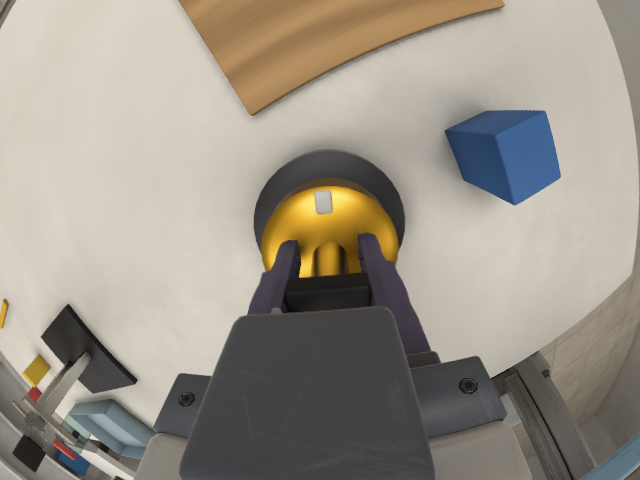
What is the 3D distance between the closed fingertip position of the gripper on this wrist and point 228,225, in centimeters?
11.7

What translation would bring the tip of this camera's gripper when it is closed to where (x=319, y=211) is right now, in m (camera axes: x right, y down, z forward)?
(-0.006, -0.022, -0.014)

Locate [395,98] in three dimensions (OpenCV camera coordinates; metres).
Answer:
(0.061, -0.114, 0.194)

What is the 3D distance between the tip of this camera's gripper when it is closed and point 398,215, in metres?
0.074

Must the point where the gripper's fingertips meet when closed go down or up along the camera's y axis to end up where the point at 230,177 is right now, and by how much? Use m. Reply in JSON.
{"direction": "up", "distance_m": 0.060}

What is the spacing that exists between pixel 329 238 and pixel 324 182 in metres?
0.035

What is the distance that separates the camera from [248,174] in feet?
0.730

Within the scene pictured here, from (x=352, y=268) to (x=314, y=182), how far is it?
6.1cm

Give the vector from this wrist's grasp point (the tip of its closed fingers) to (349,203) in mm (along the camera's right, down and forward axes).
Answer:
(12, -27, -12)

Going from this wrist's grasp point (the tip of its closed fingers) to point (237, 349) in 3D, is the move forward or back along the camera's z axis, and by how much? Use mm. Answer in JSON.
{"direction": "back", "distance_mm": 127}

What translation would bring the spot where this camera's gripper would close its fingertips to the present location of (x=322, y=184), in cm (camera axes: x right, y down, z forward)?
(-0.4, -3.9, -0.6)

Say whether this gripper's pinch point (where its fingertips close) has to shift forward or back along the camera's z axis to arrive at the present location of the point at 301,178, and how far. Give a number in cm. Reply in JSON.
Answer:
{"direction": "forward", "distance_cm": 2.9}

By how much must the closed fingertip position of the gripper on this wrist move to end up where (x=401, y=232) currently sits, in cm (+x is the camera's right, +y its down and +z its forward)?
(6.1, -1.2, 4.7)

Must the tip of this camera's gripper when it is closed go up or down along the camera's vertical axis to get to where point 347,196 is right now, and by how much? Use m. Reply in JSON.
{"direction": "up", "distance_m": 0.031}

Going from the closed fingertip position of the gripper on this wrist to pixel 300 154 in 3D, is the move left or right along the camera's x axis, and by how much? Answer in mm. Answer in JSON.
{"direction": "left", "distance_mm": 21}

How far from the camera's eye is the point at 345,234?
0.164 m

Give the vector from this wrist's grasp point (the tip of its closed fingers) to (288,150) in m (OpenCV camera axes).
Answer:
(-0.031, -0.079, 0.045)

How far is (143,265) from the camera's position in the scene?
26.3 cm

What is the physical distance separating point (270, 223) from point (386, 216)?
0.071m

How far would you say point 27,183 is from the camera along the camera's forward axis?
22.2 cm
